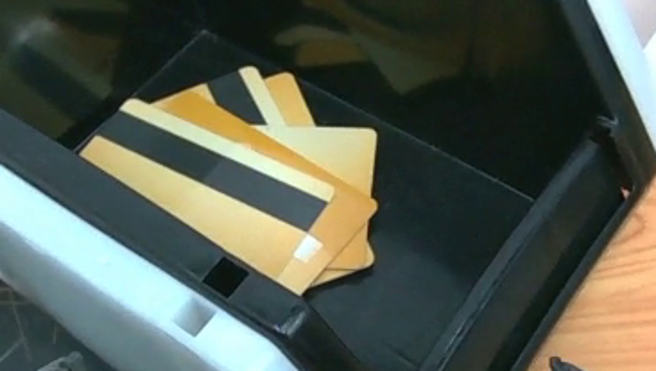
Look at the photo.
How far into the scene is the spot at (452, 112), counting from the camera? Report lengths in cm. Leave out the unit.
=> 24.1
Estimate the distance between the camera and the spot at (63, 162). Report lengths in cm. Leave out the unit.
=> 17.0
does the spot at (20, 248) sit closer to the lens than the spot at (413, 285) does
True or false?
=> True.
